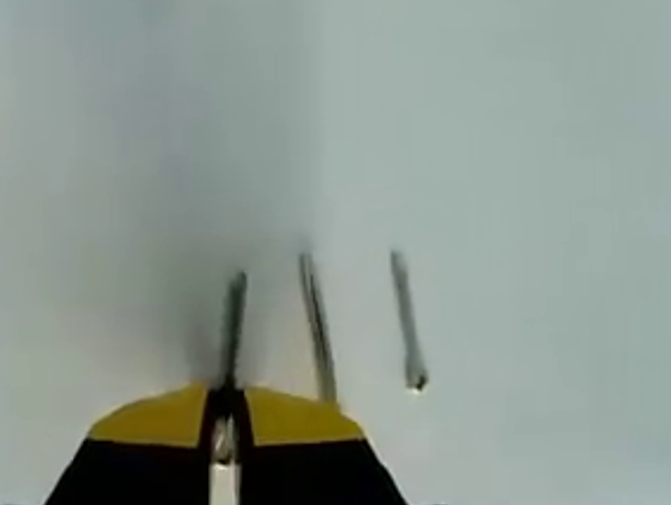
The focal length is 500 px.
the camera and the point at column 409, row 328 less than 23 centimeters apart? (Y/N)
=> Y
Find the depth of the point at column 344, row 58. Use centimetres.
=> The camera is 14.5 centimeters from the point at column 344, row 58.
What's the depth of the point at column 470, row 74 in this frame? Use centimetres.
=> The point at column 470, row 74 sits about 16.0 centimeters away.
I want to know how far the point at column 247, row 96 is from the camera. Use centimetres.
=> Its depth is about 13.5 centimeters.
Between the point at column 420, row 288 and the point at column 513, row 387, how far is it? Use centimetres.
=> The distance is about 5.0 centimeters.
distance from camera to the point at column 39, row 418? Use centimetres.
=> Roughly 11.2 centimeters from the viewpoint.
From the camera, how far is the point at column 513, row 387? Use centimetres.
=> Roughly 15.6 centimeters.
